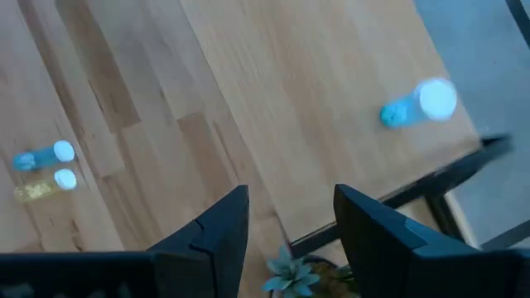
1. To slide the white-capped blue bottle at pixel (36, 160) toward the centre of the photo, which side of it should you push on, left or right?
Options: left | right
left
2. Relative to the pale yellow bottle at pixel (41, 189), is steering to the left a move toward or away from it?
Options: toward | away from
toward
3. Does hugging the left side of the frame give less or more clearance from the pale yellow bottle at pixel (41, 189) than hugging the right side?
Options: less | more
less
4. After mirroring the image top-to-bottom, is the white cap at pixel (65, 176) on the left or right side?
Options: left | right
left
